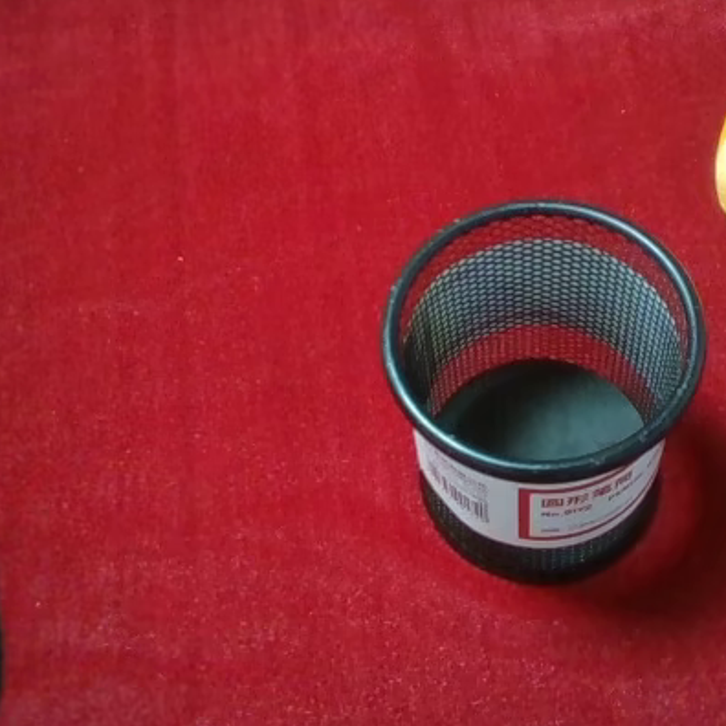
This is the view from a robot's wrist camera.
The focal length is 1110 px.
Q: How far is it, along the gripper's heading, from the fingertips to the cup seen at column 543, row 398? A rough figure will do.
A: 25 cm
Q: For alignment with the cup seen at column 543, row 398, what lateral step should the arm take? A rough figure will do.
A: right: 5 cm
